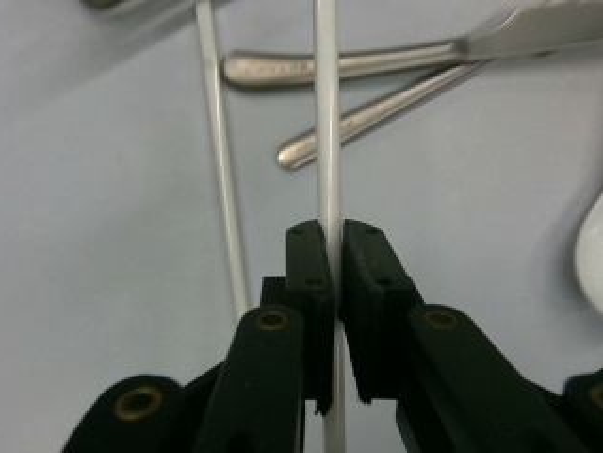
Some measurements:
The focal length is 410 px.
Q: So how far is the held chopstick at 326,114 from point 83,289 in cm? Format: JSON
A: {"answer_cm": 14.4}
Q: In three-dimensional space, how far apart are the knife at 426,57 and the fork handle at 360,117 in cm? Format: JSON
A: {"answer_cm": 4.3}
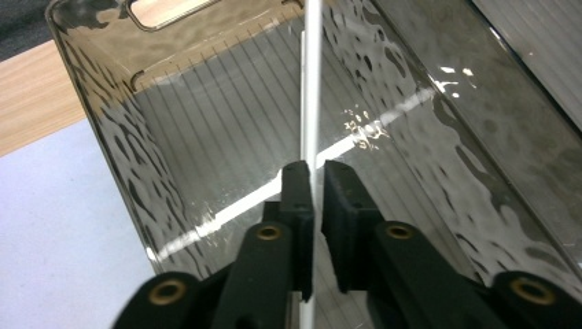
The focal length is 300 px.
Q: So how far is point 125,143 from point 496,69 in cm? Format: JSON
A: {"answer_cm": 20.1}
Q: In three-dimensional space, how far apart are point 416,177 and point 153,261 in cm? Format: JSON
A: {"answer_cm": 16.9}
